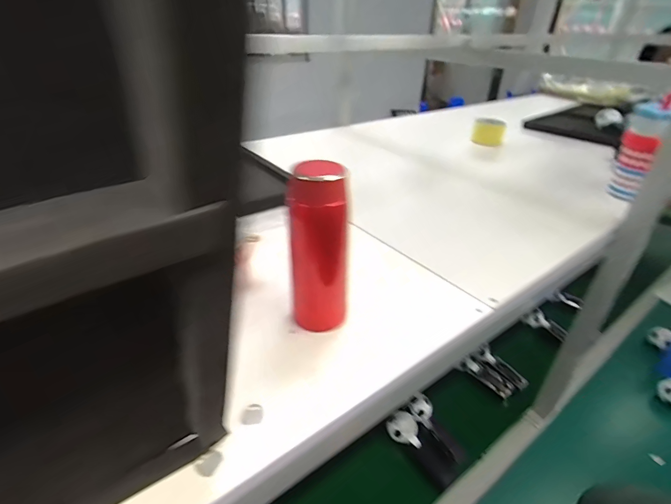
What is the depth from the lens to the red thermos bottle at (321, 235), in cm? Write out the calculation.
Edge pixels: (317, 159), (317, 332)
Physical size parallel to the image plane ~ 17.9 cm
Size in pixels = 332 - 159 = 173 px
Focal length ~ 380 px
Distance = focal length * physical size / size in pixels = 380 * 17.9 / 173 = 39.3 cm
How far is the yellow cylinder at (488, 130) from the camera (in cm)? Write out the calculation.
Edge pixels: (472, 132), (505, 132)
Physical size parallel to the image plane ~ 9.2 cm
Size in pixels = 505 - 472 = 33 px
Distance = focal length * physical size / size in pixels = 380 * 9.2 / 33 = 105.9 cm
